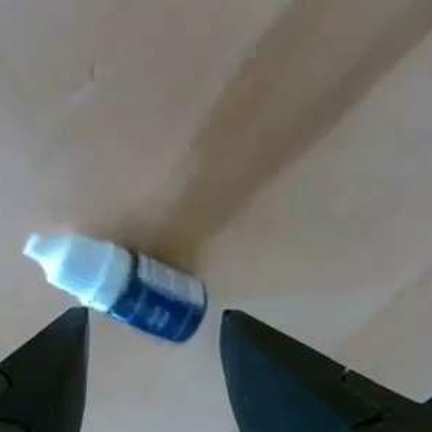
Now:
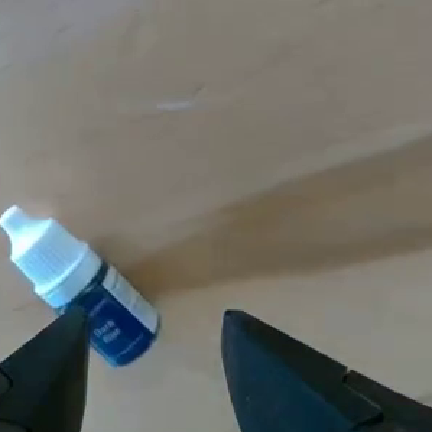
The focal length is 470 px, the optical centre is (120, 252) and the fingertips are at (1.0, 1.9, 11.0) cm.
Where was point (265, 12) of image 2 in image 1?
out of view
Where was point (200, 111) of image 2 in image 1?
[106, 84]
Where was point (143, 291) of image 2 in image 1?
[179, 263]
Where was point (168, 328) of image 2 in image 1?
[215, 291]
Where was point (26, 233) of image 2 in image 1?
[53, 256]
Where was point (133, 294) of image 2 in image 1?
[170, 274]
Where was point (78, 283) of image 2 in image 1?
[115, 285]
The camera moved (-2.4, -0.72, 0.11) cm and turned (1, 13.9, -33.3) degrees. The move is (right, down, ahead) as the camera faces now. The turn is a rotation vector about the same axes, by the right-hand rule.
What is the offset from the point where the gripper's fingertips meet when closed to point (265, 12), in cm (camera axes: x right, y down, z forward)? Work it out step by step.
Match in image 1: out of view, so can't triangulate
Estimated depth ≈ 9.1 cm
Right of the camera = (x - centre x) * depth / focal length = (265 - 120) * 9.1 / 470 = 2.8 cm
Down from the camera = (y - centre y) * depth / focal length = (12 - 252) * 9.1 / 470 = -4.6 cm
From the fingertips = (right, down, depth) - fingertips = (2.8, -4.6, 9.1) - (1.0, 1.9, 11.0) = (1.8, -6.5, -1.9) cm
Is that point where the fingertips would close? no
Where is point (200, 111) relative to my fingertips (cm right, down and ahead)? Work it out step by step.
Match in image 1: (106, 84)
Lens distortion: small
Without the rotation = (106, 84) rotated by (-1, -13.9, 33.3) degrees = (91, 79)
Shift in x = 91 - 200 = -109 px
Pixels from centre = 91 - 120 = -29 px
Depth = (focal length * move right - pixels from centre * move ahead) / shift = (470 * (-2.4) - (-29) * 0.11) / (-109) = (-1128 - (-3.19)) / (-109) = -1124.81 / (-109) = 10.3 cm
Right of the camera = (x - centre x) * depth / focal length = (200 - 120) * 10.3 / 470 = 1.8 cm
Down from the camera = (y - centre y) * depth / focal length = (111 - 252) * 10.3 / 470 = -3.1 cm
From the fingertips = (right, down, depth) - fingertips = (1.8, -3.1, 10.3) - (1.0, 1.9, 11.0) = (0.8, -5.0, -0.7) cm
Is that point where the fingertips would close? no
